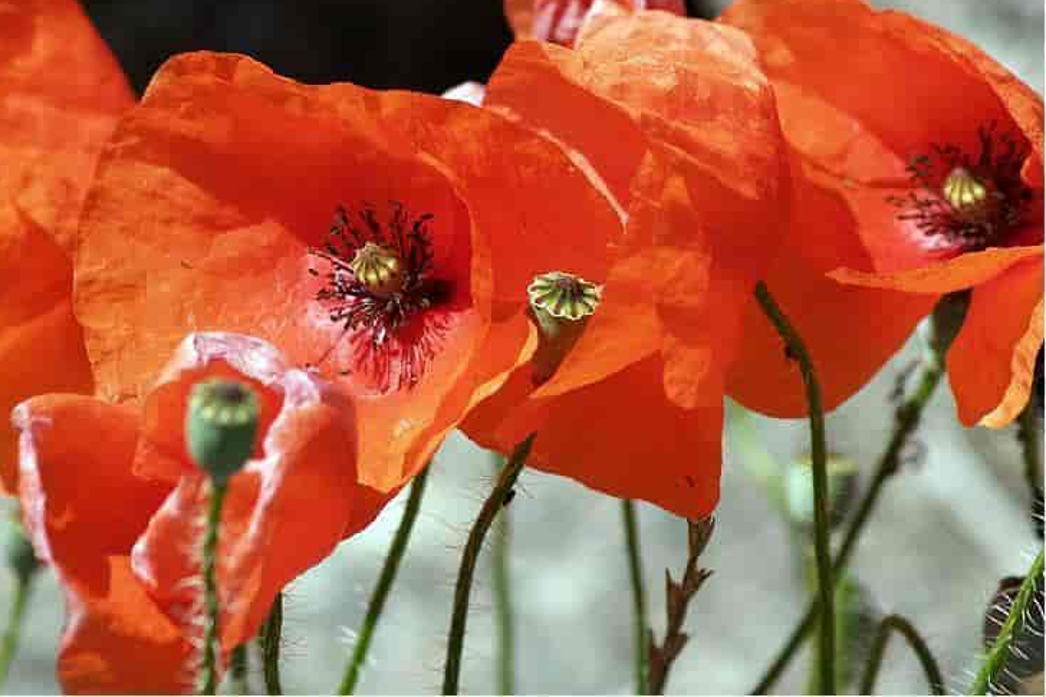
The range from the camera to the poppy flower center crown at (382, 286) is 37.7 centimeters.
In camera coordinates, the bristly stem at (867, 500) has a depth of 39.5 centimeters.
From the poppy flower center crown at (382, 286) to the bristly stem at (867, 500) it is 7.2 centimeters.
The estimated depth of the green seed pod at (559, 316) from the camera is 33.2 centimeters.
